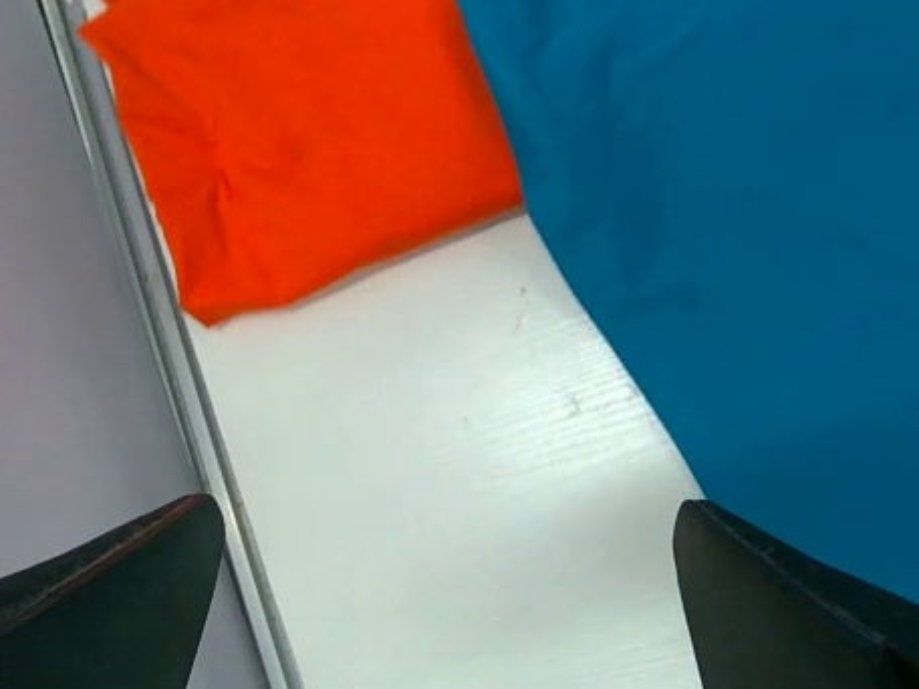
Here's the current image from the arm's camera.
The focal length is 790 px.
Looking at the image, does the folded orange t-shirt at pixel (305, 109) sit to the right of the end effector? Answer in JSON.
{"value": false}
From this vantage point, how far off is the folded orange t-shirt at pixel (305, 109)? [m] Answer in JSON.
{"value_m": 0.413}
